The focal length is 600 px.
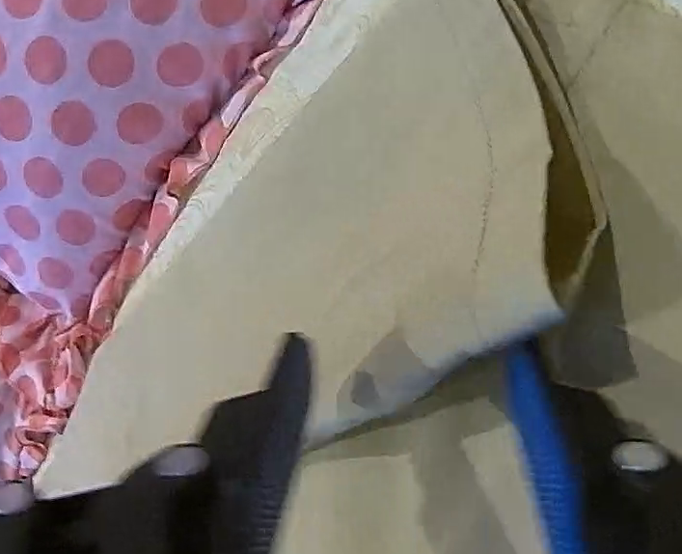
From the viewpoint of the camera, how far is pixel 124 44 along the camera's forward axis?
309mm

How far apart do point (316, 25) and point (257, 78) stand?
51mm

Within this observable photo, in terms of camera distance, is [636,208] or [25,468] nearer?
[636,208]

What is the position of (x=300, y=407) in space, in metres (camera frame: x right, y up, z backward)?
(-0.007, -0.023, -0.104)

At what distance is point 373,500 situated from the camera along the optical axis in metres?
0.149

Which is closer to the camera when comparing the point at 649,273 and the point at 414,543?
the point at 649,273

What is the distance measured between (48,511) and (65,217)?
32.9 cm

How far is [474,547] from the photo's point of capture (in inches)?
4.79

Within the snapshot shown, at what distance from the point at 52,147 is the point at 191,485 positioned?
1.045 feet

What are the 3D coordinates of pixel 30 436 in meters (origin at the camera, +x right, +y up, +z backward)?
(-0.269, -0.143, -0.451)

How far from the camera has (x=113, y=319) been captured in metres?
0.394

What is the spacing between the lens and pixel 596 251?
12.2 cm

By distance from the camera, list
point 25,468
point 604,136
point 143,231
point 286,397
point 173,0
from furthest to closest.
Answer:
point 25,468 > point 143,231 > point 173,0 > point 604,136 > point 286,397

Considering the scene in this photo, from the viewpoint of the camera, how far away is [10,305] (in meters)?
0.479

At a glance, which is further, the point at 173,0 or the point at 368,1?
the point at 173,0

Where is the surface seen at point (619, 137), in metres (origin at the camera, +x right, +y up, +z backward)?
(0.065, 0.032, -0.125)

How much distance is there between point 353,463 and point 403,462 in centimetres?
1.9

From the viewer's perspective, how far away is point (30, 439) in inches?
17.76

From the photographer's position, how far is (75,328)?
417mm

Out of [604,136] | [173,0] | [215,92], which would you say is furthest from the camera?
[215,92]

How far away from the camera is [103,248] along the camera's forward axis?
1.277 ft

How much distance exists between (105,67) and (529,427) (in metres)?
0.313
